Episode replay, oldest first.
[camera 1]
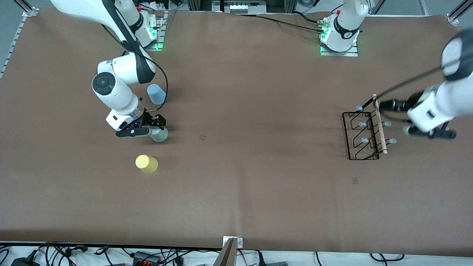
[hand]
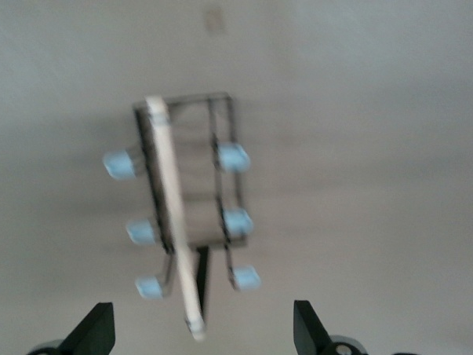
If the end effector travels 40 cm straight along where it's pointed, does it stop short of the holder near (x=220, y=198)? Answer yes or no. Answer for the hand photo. no
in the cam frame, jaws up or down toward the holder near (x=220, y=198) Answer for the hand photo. up
